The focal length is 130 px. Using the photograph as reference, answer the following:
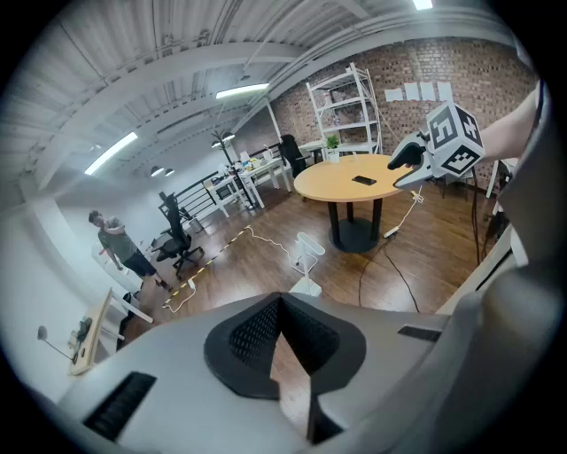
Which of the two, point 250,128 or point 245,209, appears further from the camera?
point 250,128

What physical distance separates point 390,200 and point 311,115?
2.91m

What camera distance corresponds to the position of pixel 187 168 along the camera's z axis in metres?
5.26

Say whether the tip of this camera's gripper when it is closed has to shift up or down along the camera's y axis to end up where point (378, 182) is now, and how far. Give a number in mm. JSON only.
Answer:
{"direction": "up", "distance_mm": 311}

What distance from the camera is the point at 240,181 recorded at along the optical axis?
262.6 cm

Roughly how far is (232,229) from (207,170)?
518.2 centimetres

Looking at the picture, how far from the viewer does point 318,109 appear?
2031mm

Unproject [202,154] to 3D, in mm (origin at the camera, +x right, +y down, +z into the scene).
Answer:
(-3721, -3326, 5505)

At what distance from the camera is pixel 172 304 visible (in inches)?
53.22

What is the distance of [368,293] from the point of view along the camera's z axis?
0.87 m

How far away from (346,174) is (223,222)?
8.547 feet

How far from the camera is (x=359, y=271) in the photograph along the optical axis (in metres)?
1.04

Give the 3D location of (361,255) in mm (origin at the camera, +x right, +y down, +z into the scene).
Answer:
(792, 315, 1158)

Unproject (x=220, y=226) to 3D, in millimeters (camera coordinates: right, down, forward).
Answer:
(-1269, 67, 2713)

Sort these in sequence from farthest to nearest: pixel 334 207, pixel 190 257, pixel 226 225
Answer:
1. pixel 226 225
2. pixel 190 257
3. pixel 334 207

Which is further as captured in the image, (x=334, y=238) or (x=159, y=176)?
(x=159, y=176)

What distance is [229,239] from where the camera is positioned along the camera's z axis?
7.063ft

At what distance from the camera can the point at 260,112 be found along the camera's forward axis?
160.45 inches

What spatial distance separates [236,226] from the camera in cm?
245.4

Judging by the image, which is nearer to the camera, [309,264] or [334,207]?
[334,207]

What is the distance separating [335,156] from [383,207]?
102.1cm

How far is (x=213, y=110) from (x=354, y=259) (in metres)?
5.06

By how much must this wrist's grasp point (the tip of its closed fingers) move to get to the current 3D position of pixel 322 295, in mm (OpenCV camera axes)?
(354, 551, 892)

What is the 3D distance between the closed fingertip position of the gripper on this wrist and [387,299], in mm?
1169

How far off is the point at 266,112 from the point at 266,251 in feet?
15.98

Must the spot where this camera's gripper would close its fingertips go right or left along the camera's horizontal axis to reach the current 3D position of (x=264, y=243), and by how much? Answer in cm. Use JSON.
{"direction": "left", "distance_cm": 21.4}

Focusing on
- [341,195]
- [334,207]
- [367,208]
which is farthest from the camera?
[367,208]
